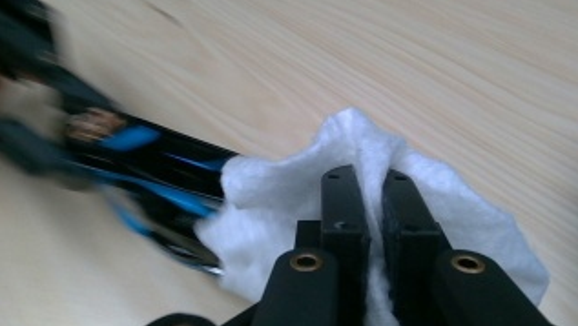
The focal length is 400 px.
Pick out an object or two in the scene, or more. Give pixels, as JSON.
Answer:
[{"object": "white wipe", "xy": [367, 197]}]

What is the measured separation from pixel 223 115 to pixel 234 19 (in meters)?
0.114

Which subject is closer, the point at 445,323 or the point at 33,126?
the point at 445,323

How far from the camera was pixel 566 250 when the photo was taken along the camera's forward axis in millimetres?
169

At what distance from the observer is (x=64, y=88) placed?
175mm

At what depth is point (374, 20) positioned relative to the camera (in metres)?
0.307

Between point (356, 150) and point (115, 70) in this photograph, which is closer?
point (356, 150)

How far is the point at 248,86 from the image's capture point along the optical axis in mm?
269

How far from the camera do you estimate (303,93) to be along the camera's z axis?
0.848 ft

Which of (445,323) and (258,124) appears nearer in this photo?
(445,323)

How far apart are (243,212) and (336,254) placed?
39mm

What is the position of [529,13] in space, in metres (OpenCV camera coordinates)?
(0.188, -0.117, 0.294)

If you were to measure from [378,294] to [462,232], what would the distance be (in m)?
0.031

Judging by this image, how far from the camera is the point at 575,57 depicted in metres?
0.255

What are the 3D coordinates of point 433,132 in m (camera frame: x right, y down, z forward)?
(0.084, -0.018, 0.225)

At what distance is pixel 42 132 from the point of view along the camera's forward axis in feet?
0.848

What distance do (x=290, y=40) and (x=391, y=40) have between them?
0.074 metres

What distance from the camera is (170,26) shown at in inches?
12.91
